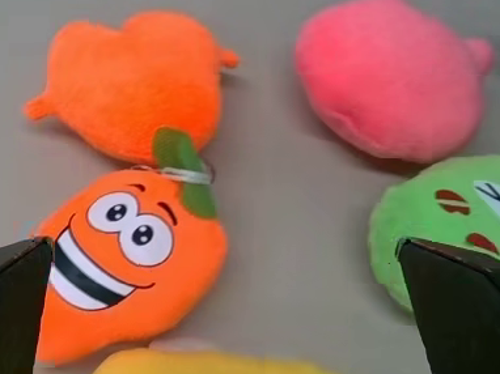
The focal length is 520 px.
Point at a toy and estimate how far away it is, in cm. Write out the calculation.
Position in the image: (392, 77)
Edges: (305, 25), (477, 128)
Size in pixels = √((477 − 305)² + (128 − 25)²) = 200 px
Real size ≈ 9.9 cm
Distance from the camera = focal length × real size ÷ size in pixels = 520 × 9.9 ÷ 200 = 25.7 cm
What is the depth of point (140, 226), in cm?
20.5
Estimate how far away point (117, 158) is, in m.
0.248
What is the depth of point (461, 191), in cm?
21.5
